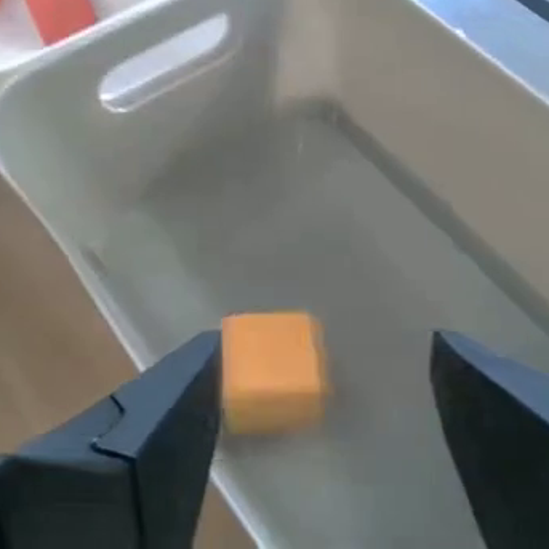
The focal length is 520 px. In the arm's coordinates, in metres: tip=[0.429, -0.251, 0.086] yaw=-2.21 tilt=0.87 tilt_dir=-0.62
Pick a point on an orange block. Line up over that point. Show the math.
Orange block: at (271, 341)
Going straight down, the gripper lands at: (315, 438)
Gap right in the image ~ -0.015 m
Gap up in the image ~ 0.024 m
Image right, in the arm's axes = (cos(yaw), sin(yaw)) = (cos(-2.21), sin(-2.21)) = (-0.597, -0.803)
Image up, in the arm's axes = (-sin(yaw), cos(yaw)) = (0.803, -0.597)
Move = gap right * image right + gap up * image up = -0.015 * (-0.597, -0.803) + 0.024 * (0.803, -0.597) = (0.028, -0.002) m
Target = tip + move = (0.429, -0.251) + (0.028, -0.002) = (0.457, -0.253) m
Length of the move = sqrt(0.028**2 + (-0.002)**2) = 0.028 m
Already lined up (within 0.02 m)? 0.028 >= 0.02, so no
